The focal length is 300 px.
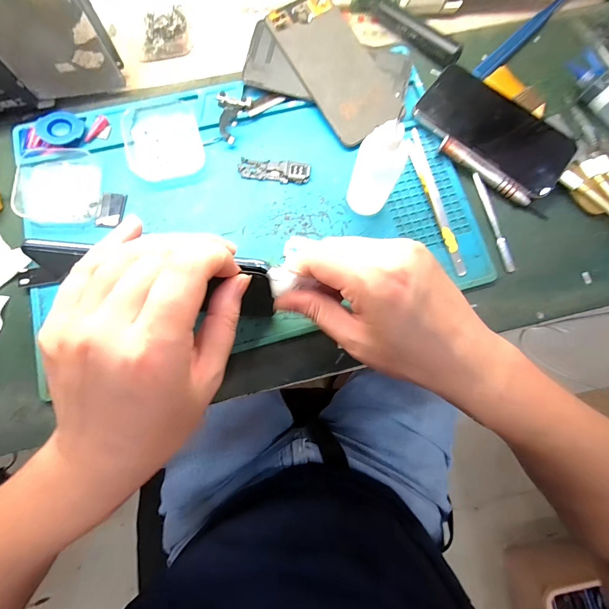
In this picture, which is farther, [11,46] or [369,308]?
[11,46]

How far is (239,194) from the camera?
268mm

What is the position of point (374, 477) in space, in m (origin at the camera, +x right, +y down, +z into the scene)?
(0.095, 0.236, 0.408)

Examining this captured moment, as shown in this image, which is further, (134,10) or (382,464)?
(382,464)

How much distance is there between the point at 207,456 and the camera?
15.99 inches

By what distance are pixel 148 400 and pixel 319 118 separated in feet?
0.89

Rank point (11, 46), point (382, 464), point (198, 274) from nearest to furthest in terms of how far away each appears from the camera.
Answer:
point (198, 274)
point (11, 46)
point (382, 464)

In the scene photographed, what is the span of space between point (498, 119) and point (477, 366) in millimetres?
246

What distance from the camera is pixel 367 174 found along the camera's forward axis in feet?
0.76

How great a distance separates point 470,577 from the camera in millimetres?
916

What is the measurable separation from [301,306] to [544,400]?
0.15 meters

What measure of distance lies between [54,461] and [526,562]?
3.718 feet

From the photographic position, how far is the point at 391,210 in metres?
0.27

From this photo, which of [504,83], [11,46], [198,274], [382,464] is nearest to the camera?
[198,274]

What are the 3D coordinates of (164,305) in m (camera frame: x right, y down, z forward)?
(-0.060, 0.000, 0.129)

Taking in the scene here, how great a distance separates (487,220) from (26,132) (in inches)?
16.49

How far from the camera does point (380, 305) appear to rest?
151mm

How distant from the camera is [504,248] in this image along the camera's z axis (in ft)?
0.86

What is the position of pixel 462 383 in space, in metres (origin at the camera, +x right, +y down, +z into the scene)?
(0.086, 0.043, 0.163)

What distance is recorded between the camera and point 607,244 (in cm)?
26.3

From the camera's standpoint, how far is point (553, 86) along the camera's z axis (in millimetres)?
295

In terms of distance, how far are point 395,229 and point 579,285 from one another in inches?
6.43
